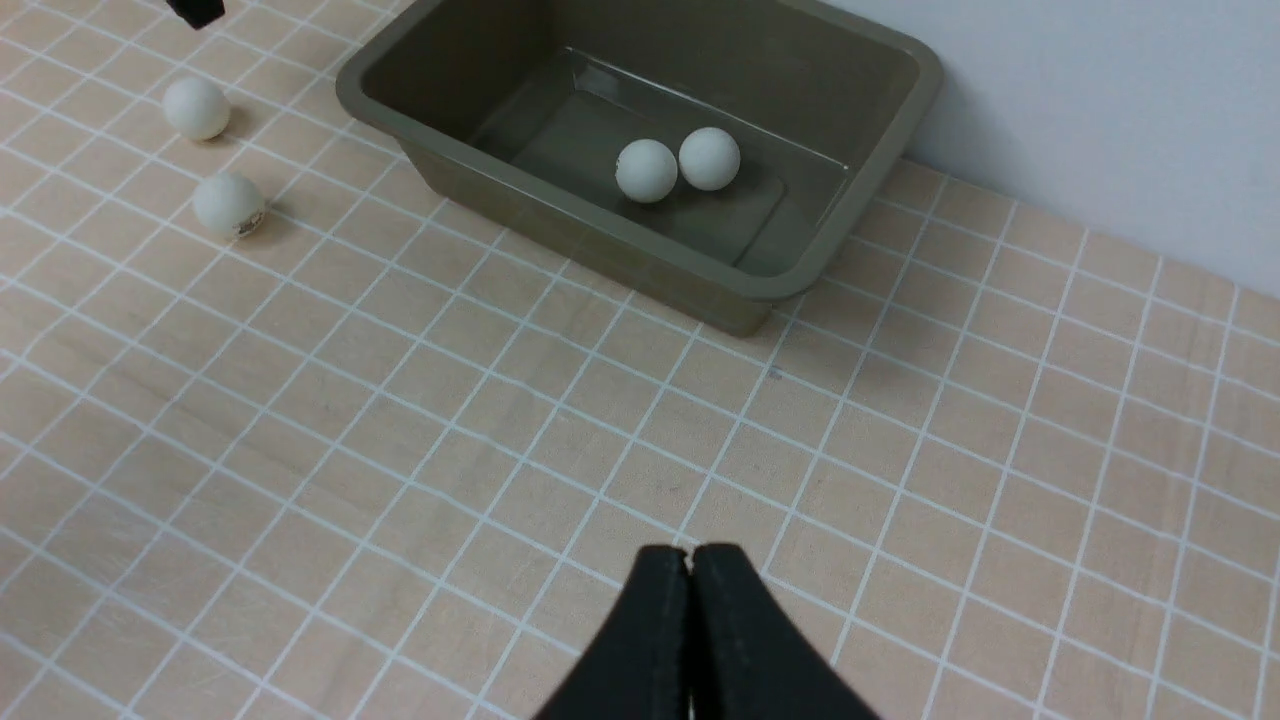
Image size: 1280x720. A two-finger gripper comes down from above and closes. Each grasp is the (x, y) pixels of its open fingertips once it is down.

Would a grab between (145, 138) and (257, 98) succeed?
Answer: Yes

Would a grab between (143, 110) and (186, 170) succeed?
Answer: No

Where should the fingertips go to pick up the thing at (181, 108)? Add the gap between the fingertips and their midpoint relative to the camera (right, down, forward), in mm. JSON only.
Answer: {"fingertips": [[150, 131], [256, 114]], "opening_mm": 68, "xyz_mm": [-305, -170, 611]}

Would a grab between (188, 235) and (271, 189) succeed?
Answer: Yes

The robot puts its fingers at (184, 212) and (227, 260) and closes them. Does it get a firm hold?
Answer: No

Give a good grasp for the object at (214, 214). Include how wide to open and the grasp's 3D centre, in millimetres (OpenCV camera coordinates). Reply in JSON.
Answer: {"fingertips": [[185, 219], [283, 223]], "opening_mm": 61, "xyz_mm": [-265, -96, 567]}

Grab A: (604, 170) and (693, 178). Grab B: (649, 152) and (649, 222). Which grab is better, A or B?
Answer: B

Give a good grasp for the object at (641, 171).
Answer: [[605, 172], [688, 203]]

